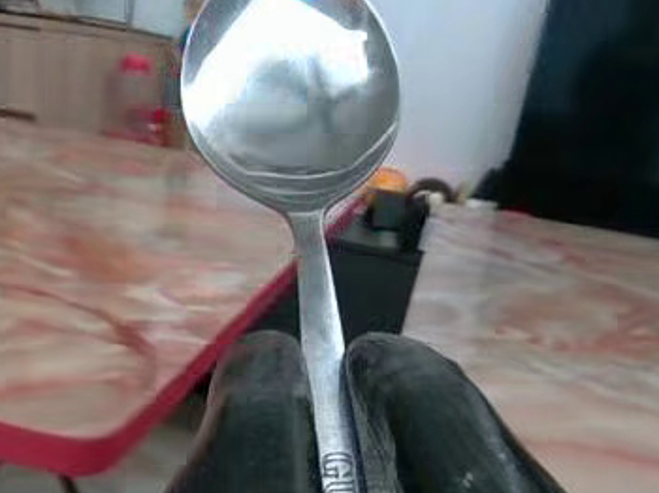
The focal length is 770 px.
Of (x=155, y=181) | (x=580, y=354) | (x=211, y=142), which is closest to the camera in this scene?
(x=211, y=142)

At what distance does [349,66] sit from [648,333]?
20.71 inches

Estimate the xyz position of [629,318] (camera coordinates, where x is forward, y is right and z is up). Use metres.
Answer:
(0.634, 0.236, -0.059)

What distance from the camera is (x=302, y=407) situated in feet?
0.253

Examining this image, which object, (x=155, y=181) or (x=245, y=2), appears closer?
(x=245, y=2)

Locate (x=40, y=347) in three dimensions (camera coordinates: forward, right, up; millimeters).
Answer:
(366, -143, -50)

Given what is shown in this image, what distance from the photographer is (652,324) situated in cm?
62.5

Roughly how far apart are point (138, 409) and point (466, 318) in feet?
0.952

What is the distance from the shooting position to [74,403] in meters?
0.316

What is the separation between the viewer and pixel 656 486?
350 mm

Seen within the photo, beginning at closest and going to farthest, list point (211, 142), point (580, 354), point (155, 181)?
point (211, 142), point (580, 354), point (155, 181)

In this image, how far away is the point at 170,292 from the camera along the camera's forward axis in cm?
48.4

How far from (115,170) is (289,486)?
86.6 centimetres

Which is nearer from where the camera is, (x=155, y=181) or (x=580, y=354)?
(x=580, y=354)

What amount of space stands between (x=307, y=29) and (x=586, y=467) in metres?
0.282

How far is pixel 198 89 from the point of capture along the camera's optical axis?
134 millimetres

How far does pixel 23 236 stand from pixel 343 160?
47.7 centimetres

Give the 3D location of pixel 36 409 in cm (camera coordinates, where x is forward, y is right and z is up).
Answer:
(30.4, -12.2, -6.7)

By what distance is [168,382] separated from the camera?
355 millimetres

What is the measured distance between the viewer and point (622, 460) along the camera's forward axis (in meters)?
0.369

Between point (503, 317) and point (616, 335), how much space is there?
82 millimetres

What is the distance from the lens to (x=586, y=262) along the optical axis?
84.4 cm
